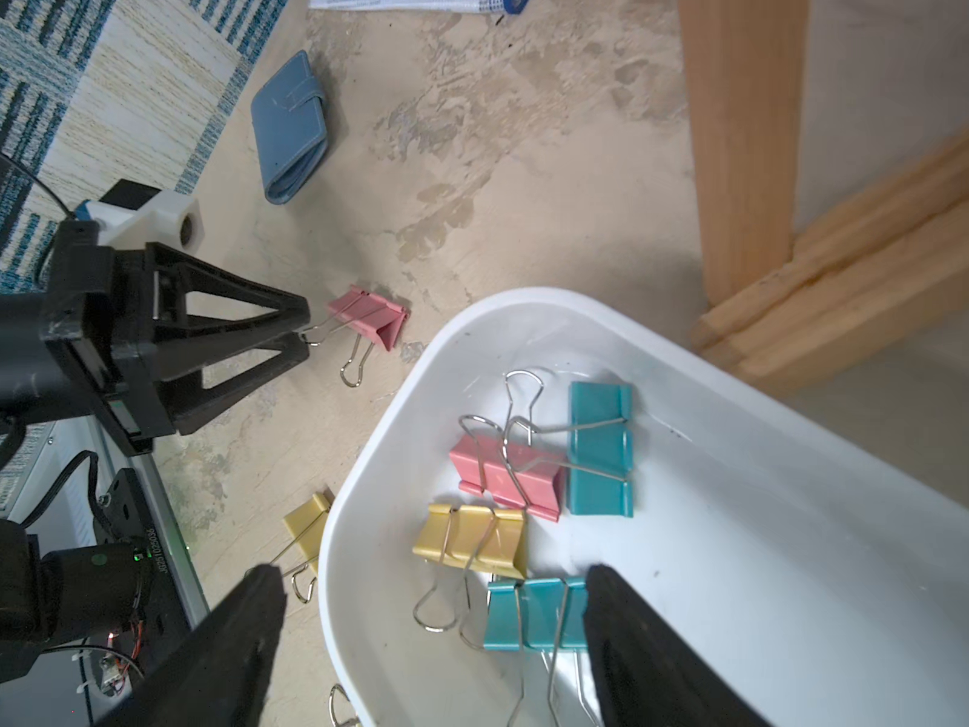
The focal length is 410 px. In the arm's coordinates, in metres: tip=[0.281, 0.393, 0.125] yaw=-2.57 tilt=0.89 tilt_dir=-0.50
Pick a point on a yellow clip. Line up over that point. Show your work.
Yellow clip: at (501, 558)
Spot straight below the gripper: (557, 543)
Gap right in the picture ~ -0.021 m
Gap up in the picture ~ -0.005 m
Picture right, in the arm's axes = (cos(yaw), sin(yaw)) = (cos(-2.57), sin(-2.57)) = (-0.841, -0.541)
Picture up, in the arm's axes = (-sin(yaw), cos(yaw)) = (0.541, -0.841)
Move = gap right * picture right + gap up * picture up = -0.021 * (-0.841, -0.541) + (-0.005) * (0.541, -0.841) = (0.015, 0.016) m
New position = tip + move = (0.281, 0.393) + (0.015, 0.016) = (0.296, 0.409) m
Length of the move = sqrt(0.015**2 + 0.016**2) = 0.022 m
Lined up already (within 0.02 m)? 0.022 >= 0.02, so no
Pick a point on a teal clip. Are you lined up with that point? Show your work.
Teal clip: at (598, 445)
Spot straight below the gripper: (557, 543)
Gap right in the picture ~ 0.025 m
Gap up in the picture ~ 0.039 m
Picture right, in the arm's axes = (cos(yaw), sin(yaw)) = (cos(-2.57), sin(-2.57)) = (-0.841, -0.541)
Picture up, in the arm's axes = (-sin(yaw), cos(yaw)) = (0.541, -0.841)
Move = gap right * picture right + gap up * picture up = 0.025 * (-0.841, -0.541) + 0.039 * (0.541, -0.841) = (0.000, -0.046) m
New position = tip + move = (0.281, 0.393) + (0.000, -0.046) = (0.281, 0.347) m
Length of the move = sqrt(0.000**2 + (-0.046)**2) = 0.046 m
Lined up (within 0.02 m)? 0.046 >= 0.02, so no
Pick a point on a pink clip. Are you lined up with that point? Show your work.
Pink clip: at (376, 316)
Spot straight below the gripper: (557, 543)
Gap right in the picture ~ -0.099 m
Gap up in the picture ~ 0.120 m
Picture right, in the arm's axes = (cos(yaw), sin(yaw)) = (cos(-2.57), sin(-2.57)) = (-0.841, -0.541)
Picture up, in the arm's axes = (-sin(yaw), cos(yaw)) = (0.541, -0.841)
Move = gap right * picture right + gap up * picture up = -0.099 * (-0.841, -0.541) + 0.120 * (0.541, -0.841) = (0.148, -0.047) m
New position = tip + move = (0.281, 0.393) + (0.148, -0.047) = (0.429, 0.346) m
Length of the move = sqrt(0.148**2 + (-0.047)**2) = 0.155 m
Lined up (within 0.02 m)? 0.155 >= 0.02, so no
